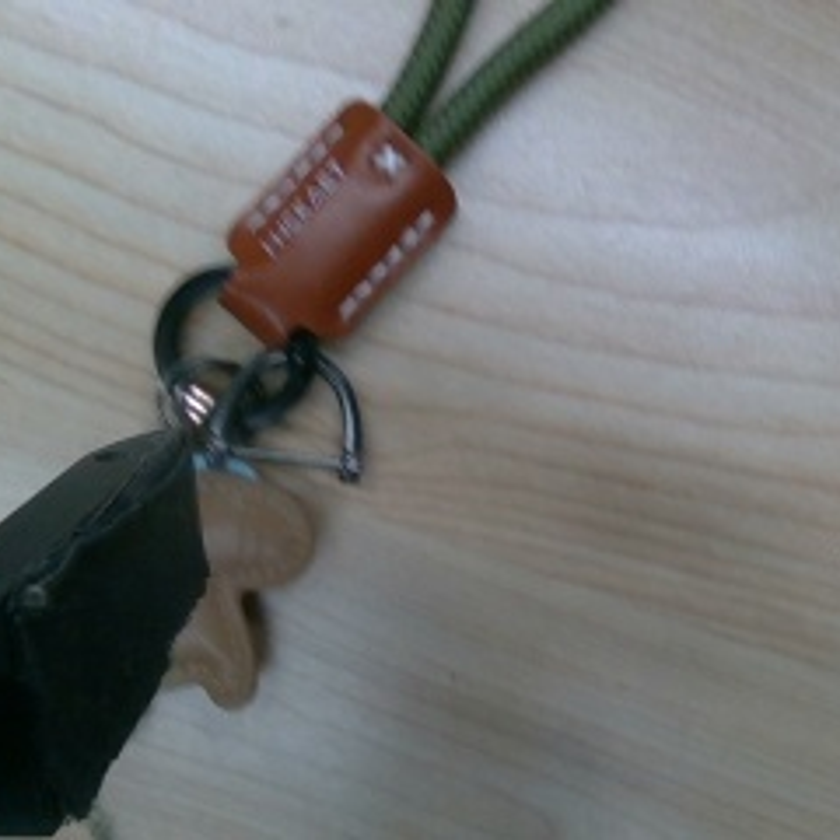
Planning a pinch grasp: is the brown leather key tag near (337, 229) narrower than the 5.6 cm finger gap? Reply YES or NO. YES.
From this vantage point, how far off is the brown leather key tag near (337, 229), in cm? Reply in plain English. The camera sees the brown leather key tag near (337, 229) at a depth of 11.9 cm.
From end to end, how long is the brown leather key tag near (337, 229), in cm? Reply in plain English. The object referred to as the brown leather key tag near (337, 229) is roughly 3.9 cm long.
